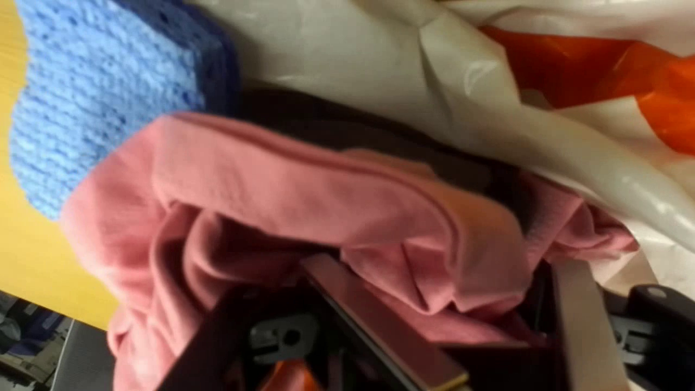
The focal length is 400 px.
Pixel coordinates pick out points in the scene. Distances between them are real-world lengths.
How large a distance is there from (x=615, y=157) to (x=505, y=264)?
0.047m

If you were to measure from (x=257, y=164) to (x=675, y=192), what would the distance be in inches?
4.51

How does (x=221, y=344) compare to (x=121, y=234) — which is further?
(x=121, y=234)

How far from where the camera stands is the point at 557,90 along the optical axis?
4.94 inches

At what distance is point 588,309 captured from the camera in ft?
0.329

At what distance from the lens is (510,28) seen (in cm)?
11.6

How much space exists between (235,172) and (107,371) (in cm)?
75.3

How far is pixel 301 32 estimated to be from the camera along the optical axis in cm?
11.6

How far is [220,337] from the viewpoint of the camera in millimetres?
88

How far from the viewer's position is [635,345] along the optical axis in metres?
0.087

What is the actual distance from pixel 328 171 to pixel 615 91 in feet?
0.294

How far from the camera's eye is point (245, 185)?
4.02 inches

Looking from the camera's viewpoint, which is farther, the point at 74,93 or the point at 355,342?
the point at 74,93

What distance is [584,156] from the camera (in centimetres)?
11.4

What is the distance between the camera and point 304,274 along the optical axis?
0.116 metres

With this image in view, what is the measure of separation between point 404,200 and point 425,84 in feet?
0.142

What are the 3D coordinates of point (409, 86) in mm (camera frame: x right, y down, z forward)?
(18, -34, 121)

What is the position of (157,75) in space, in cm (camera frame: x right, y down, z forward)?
(-5.5, -3.5, 11.5)

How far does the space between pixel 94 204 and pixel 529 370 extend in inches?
5.19

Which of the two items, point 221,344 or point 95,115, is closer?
point 221,344

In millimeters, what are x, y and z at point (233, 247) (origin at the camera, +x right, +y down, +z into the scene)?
(-34, 15, 116)
